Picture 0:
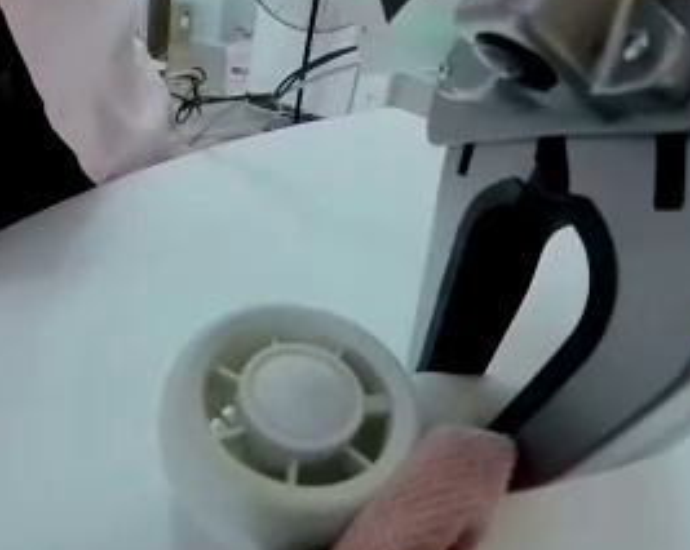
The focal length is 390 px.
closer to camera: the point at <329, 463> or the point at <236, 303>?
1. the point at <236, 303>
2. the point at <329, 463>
2
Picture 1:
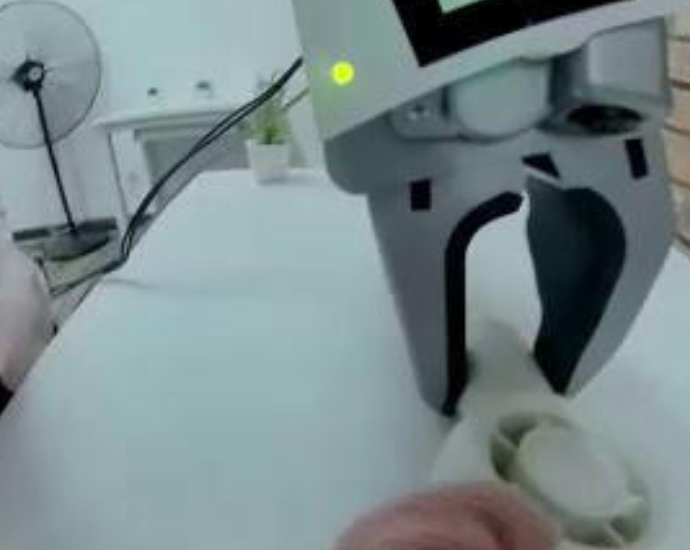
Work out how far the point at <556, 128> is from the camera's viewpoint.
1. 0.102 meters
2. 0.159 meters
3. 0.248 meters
1
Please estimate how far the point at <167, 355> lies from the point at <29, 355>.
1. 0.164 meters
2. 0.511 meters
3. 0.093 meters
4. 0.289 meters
3
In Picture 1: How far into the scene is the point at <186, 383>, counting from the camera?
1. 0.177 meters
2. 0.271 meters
1
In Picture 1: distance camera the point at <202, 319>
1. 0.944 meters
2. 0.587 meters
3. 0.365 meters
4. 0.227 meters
4
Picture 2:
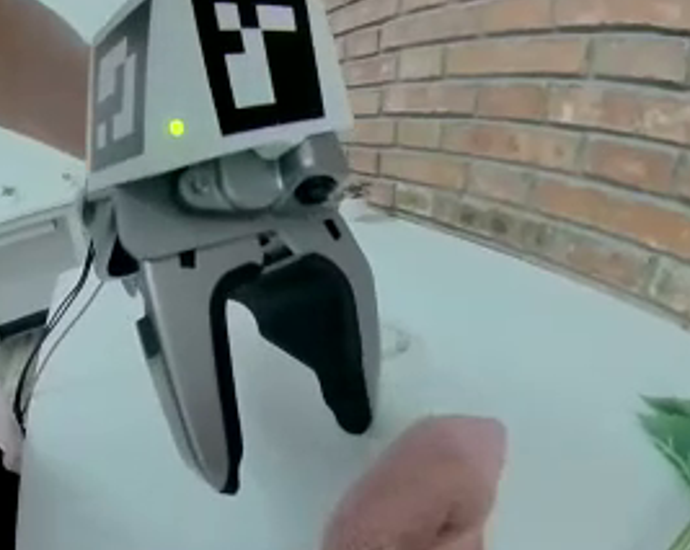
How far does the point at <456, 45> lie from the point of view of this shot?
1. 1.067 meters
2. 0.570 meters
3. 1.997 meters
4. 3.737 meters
2
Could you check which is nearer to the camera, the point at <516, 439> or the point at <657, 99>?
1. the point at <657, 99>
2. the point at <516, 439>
2
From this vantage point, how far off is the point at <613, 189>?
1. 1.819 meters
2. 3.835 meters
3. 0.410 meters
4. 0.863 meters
3
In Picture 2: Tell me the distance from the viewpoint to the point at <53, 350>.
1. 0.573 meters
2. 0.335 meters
2
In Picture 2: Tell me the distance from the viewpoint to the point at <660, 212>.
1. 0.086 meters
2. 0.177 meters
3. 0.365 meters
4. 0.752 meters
3
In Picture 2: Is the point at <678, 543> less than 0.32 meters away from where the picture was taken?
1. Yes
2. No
1
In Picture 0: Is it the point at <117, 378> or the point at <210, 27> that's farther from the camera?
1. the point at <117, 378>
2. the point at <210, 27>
2
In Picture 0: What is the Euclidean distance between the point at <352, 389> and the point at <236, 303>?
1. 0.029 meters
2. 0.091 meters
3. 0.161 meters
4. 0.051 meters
2
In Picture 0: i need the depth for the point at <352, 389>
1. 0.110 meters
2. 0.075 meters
1
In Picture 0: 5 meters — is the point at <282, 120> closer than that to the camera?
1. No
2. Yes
2
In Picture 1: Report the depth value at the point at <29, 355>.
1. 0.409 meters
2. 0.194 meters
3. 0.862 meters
2
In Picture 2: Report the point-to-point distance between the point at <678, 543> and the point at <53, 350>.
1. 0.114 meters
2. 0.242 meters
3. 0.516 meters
3
